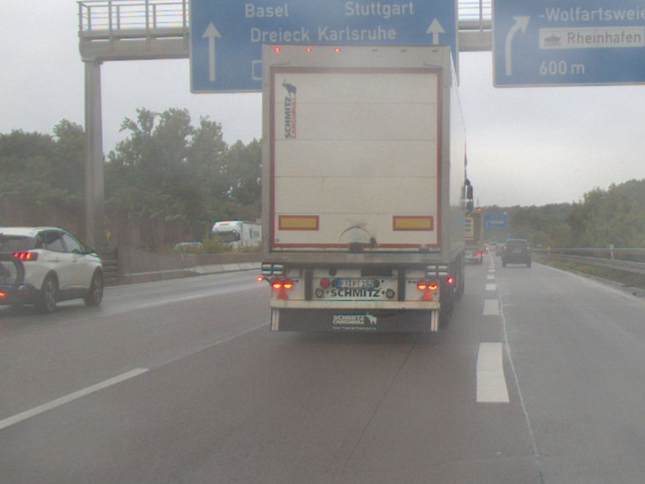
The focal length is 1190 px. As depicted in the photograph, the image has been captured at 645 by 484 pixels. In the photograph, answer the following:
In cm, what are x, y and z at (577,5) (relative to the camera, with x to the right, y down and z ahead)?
(848, -753, 3886)

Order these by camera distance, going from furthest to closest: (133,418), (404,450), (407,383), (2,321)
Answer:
(2,321) > (407,383) > (133,418) > (404,450)

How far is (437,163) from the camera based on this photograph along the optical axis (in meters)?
15.4

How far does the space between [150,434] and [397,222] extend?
6.75 m

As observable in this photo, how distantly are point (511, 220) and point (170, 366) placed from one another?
4.65 metres

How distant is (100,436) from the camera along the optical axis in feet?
30.0

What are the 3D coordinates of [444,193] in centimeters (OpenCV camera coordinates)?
(158, -60, 1530)

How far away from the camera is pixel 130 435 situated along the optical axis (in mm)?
9206

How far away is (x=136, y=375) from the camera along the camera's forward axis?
1300 cm

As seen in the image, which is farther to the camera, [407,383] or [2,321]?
[2,321]

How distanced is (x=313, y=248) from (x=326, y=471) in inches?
309

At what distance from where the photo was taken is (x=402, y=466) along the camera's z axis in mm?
7910

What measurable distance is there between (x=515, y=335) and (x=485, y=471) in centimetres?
1033

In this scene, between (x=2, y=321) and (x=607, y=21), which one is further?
(x=607, y=21)

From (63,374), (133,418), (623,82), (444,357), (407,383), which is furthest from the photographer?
(623,82)

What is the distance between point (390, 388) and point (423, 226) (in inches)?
151

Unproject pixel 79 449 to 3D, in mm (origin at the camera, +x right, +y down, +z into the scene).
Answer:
(-1704, 1397, 8753)

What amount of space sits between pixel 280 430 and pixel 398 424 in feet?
3.04

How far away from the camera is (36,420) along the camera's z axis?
9.87m

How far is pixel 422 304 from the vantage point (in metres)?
15.3

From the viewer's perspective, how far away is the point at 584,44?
38.9 m

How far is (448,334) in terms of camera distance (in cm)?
1527

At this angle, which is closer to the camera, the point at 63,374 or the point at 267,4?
the point at 63,374
